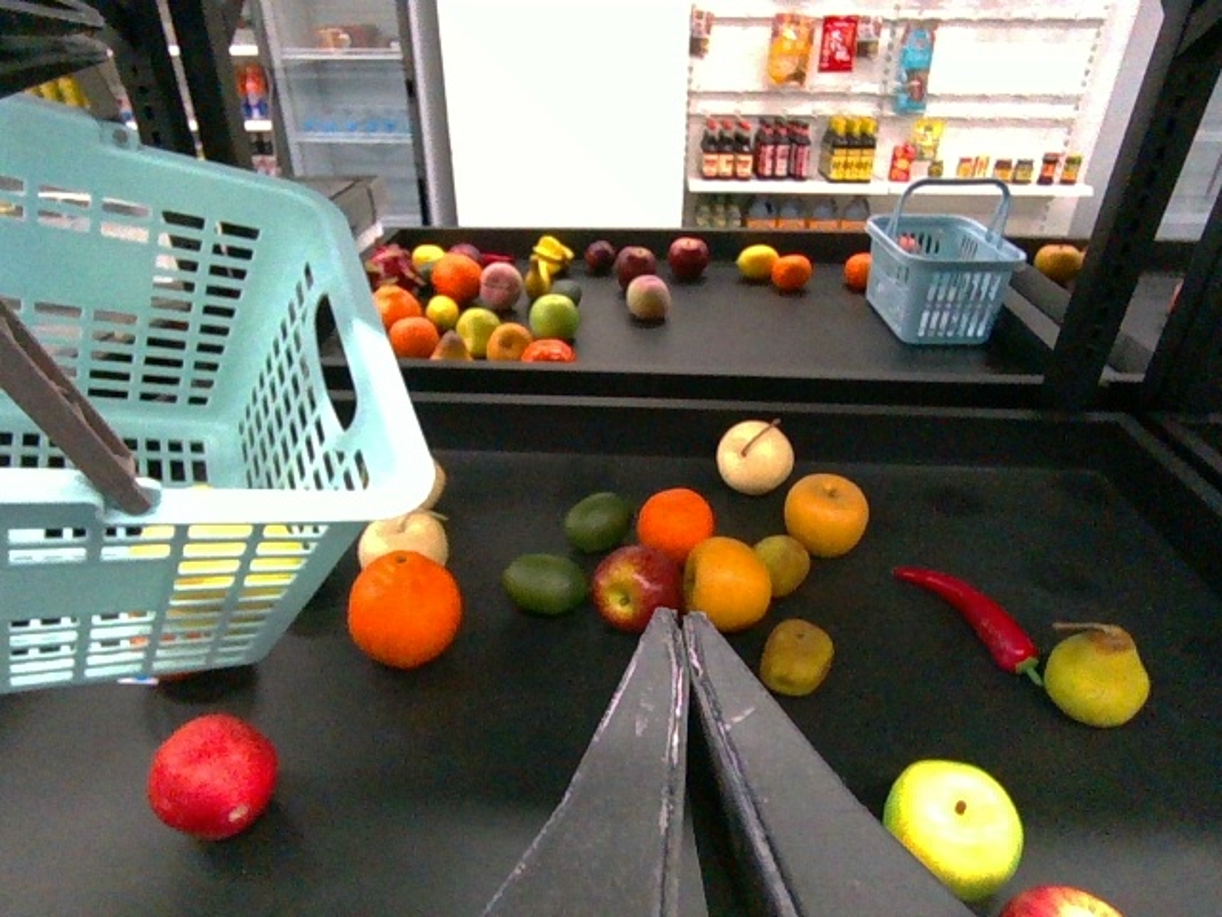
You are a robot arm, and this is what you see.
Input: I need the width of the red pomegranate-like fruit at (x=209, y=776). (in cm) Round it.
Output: 9 centimetres
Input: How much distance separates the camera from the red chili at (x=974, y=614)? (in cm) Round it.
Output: 71 centimetres
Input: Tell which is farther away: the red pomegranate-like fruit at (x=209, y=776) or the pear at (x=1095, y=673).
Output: The pear
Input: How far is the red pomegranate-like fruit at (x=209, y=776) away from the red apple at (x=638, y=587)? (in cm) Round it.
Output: 36 centimetres
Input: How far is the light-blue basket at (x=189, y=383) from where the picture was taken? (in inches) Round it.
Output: 22 inches
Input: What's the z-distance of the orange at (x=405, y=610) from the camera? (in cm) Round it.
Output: 63 centimetres
